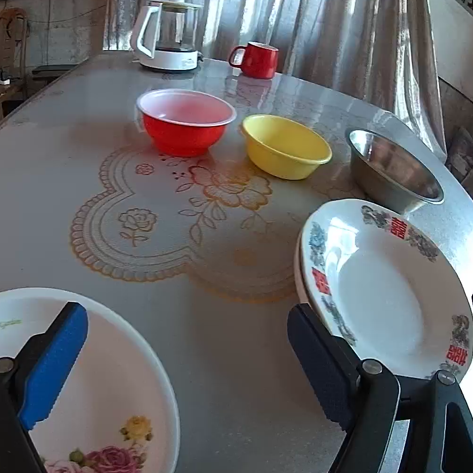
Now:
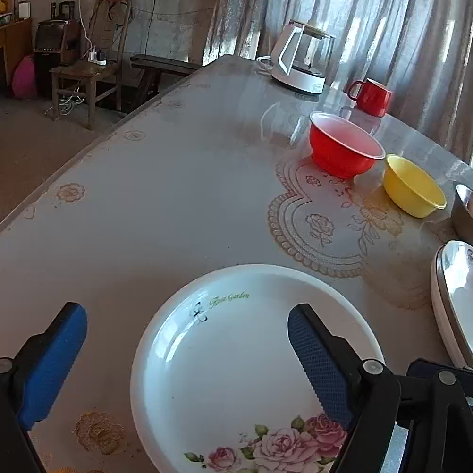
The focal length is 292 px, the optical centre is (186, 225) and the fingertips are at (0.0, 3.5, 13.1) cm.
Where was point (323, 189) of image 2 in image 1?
[156, 175]
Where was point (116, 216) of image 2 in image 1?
out of view
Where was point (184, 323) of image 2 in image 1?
out of view
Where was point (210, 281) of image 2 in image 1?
out of view
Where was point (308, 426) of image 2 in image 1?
[90, 461]
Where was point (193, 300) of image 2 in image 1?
out of view
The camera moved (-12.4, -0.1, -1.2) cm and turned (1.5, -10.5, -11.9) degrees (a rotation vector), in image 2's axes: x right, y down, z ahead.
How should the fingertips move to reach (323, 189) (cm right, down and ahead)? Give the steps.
In image 1: (156, 175)
Lens distortion: too large to triangulate
Estimated depth ~ 30.6 cm
Right of the camera ~ 15.8 cm
Down from the camera ~ -4.2 cm
From the fingertips = (right, down, depth) - fingertips = (15.8, -4.2, 30.6) - (0.0, 3.5, 13.1) = (15.8, -7.7, 17.5) cm
Would the fingertips close on that exact spot? no
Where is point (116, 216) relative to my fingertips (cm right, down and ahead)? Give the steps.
In image 1: out of view, so can't triangulate
Estimated depth ~ 23.0 cm
Right of the camera = (x - centre x) * depth / focal length = (116 - 186) * 23.0 / 292 = -5.5 cm
Down from the camera = (y - centre y) * depth / focal length = (216 - 225) * 23.0 / 292 = -0.7 cm
From the fingertips = (right, down, depth) - fingertips = (-5.5, -0.7, 23.0) - (0.0, 3.5, 13.1) = (-5.5, -4.2, 9.9) cm
Would the fingertips close on that exact spot? no
